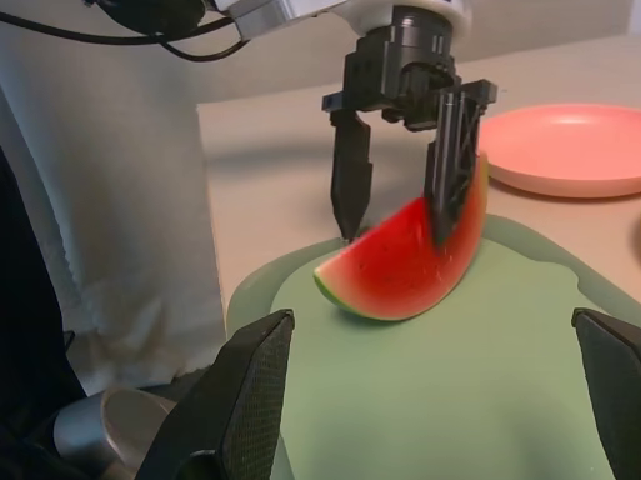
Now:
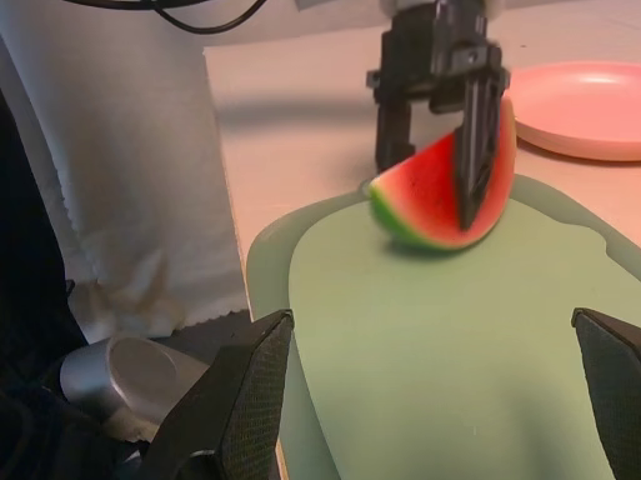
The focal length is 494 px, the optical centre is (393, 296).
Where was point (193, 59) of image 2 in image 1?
[187, 114]
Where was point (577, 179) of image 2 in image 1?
[551, 217]
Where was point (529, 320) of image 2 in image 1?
[502, 360]
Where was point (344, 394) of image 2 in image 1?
[320, 441]
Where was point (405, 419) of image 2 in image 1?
[379, 464]
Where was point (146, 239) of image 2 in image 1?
[145, 288]
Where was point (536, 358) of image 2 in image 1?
[508, 397]
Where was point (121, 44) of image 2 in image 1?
[119, 104]
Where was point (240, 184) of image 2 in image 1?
[226, 236]
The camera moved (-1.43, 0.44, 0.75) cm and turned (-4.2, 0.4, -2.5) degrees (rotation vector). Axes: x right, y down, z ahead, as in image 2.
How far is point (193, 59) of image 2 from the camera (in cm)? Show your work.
Same point in image 1: (187, 114)
Lens distortion: small
Without the rotation = (187, 114) rotated by (4.2, -0.4, 2.5) degrees = (186, 62)
Parallax in x = 186 − 193 = -7 px, too small to triangulate
Depth by eye ≈ 84.7 cm
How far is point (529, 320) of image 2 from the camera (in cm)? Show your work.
Same point in image 1: (502, 360)
Lens distortion: small
Without the rotation = (502, 360) rotated by (4.2, -0.4, 2.5) degrees = (496, 328)
Parallax in x = 496 − 529 = -33 px
Pixels from centre = 496 − 393 = 103 px
Depth = (focal length × move right − pixels from centre × move ahead) ÷ parallax = (494 × (-1.43) − 103 × 0.75) ÷ (-33) = (-706.42 − 77.25) ÷ (-33) = -783.67 ÷ (-33) = 23.7 cm
